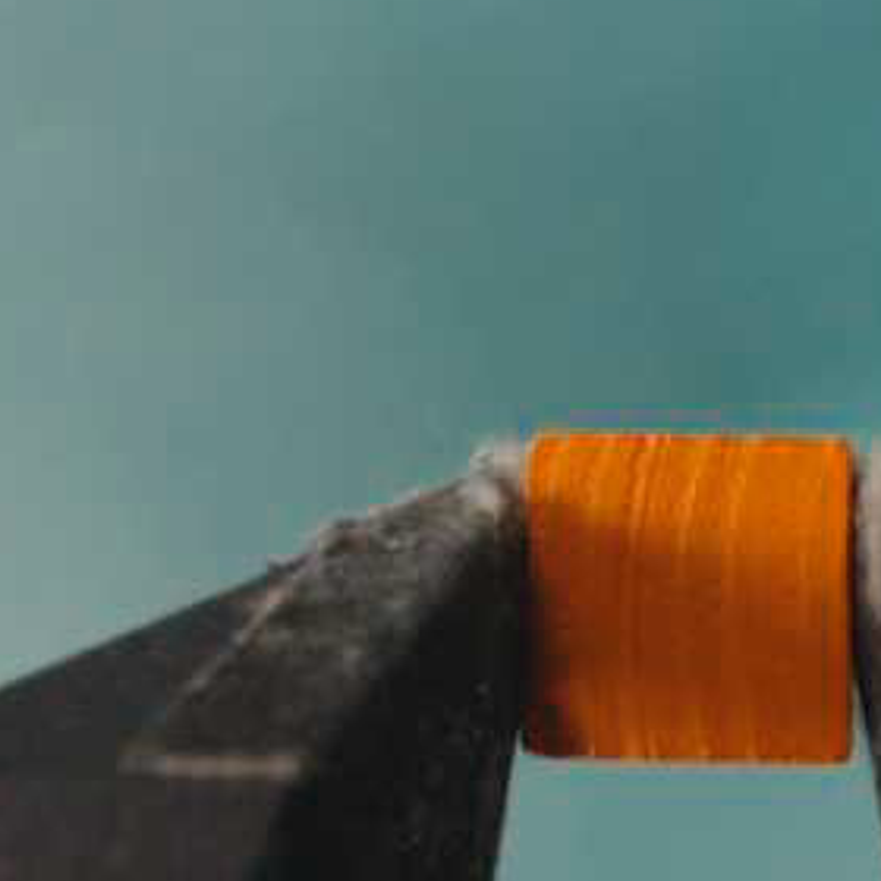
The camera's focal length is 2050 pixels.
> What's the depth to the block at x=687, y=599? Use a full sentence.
The depth of the block at x=687, y=599 is 0.138 metres.
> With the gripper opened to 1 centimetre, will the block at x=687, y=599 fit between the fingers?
no
